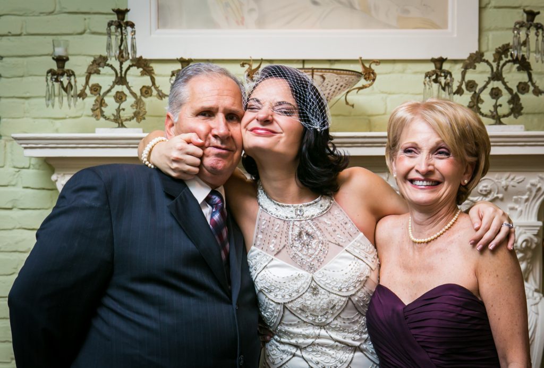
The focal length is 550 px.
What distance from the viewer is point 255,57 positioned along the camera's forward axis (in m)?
2.75

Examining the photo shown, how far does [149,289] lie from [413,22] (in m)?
1.94

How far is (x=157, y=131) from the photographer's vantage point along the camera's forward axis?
2168 mm

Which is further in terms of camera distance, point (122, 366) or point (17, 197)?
point (17, 197)

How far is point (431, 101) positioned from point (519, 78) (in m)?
1.31

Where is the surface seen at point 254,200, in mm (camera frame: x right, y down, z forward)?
(-67, 61, 2055)

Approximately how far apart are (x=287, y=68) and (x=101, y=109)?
3.65ft

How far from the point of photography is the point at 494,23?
9.12 feet

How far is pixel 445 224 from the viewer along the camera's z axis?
69.3 inches

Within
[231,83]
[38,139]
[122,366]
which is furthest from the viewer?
[38,139]

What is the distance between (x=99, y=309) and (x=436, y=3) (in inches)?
85.3

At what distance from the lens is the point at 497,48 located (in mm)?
2555

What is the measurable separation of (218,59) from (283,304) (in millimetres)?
1410

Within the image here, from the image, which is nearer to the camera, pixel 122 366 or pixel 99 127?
pixel 122 366

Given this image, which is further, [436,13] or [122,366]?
[436,13]

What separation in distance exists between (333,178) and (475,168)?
50 centimetres

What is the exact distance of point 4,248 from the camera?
111 inches

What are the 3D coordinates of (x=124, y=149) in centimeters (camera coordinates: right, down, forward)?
(-68, -16, 255)

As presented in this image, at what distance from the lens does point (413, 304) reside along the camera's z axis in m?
1.70

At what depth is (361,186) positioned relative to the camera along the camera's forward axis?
2.00m

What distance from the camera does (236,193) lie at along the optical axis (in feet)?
6.77

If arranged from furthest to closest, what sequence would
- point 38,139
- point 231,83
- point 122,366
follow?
point 38,139, point 231,83, point 122,366

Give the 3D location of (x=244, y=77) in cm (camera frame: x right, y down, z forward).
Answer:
(-13, -49, 253)
